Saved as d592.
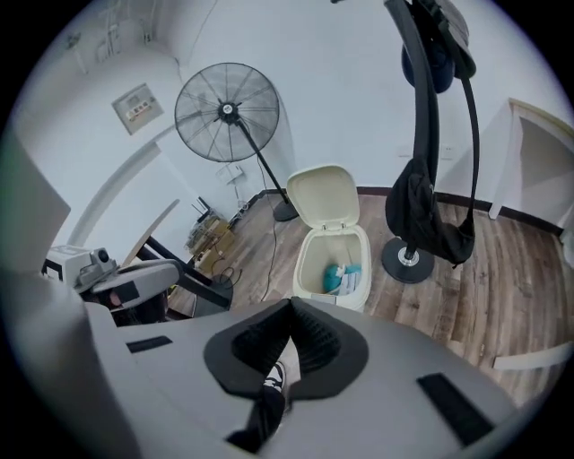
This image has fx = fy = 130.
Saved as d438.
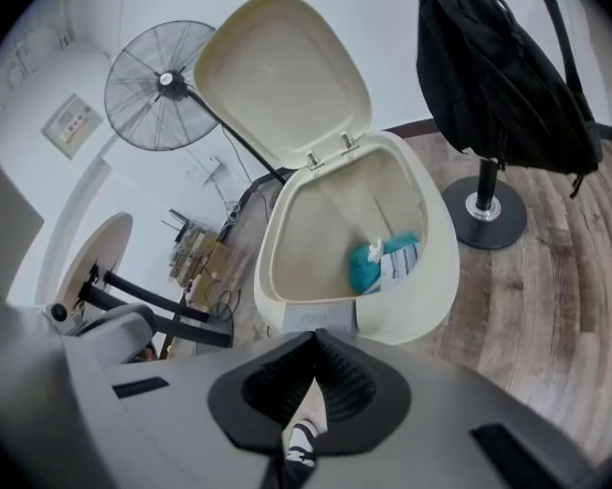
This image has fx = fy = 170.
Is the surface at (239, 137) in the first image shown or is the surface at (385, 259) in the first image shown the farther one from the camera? surface at (239, 137) in the first image shown
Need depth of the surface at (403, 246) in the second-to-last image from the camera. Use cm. 65.8
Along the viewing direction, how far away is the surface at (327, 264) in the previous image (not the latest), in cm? 65.4
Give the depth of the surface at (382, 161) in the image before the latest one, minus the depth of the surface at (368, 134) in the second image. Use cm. 59.9
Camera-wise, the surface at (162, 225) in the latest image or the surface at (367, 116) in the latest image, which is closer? surface at (367, 116) in the latest image
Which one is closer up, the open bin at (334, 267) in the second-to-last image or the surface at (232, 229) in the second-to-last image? open bin at (334, 267) in the second-to-last image
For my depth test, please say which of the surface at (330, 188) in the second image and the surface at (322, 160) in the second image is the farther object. surface at (330, 188) in the second image
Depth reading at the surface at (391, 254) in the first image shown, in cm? 67.2
